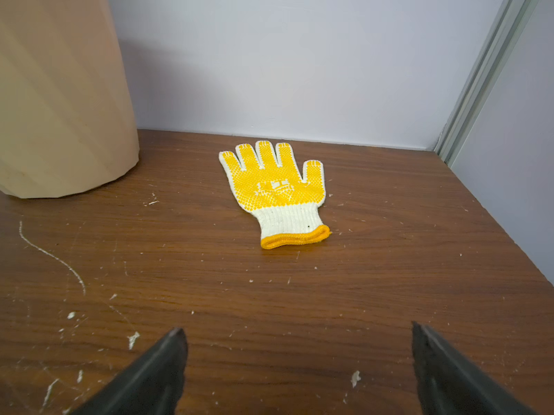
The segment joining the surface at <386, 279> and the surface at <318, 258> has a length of 6.9cm.
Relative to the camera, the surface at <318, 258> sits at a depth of 23.9cm.
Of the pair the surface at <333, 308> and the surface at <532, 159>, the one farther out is the surface at <532, 159>.
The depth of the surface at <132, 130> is 32.6cm.
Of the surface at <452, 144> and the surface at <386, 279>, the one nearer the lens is the surface at <386, 279>.
